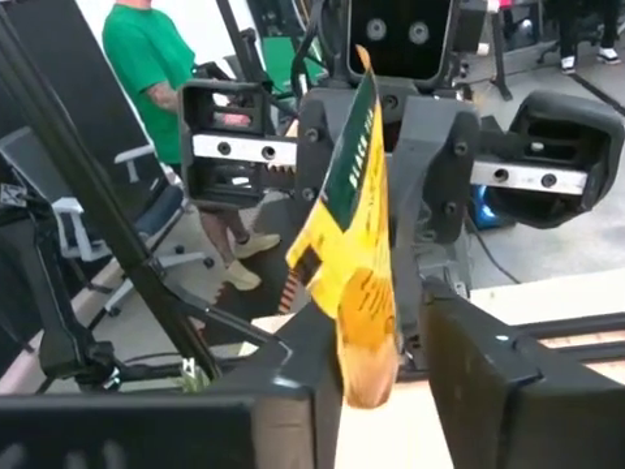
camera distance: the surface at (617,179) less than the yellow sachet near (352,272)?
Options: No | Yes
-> No
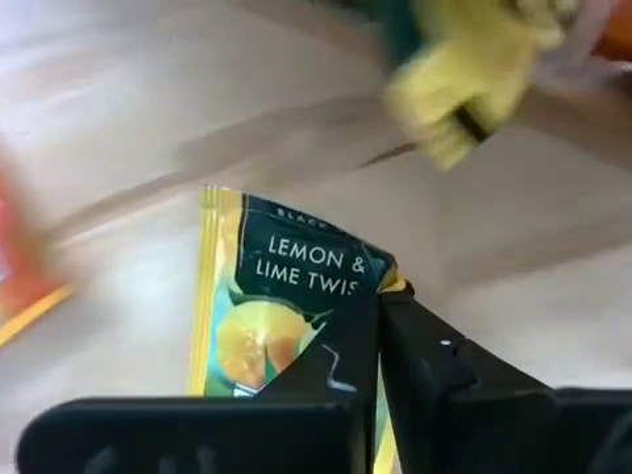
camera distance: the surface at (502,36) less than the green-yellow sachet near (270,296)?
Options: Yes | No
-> Yes
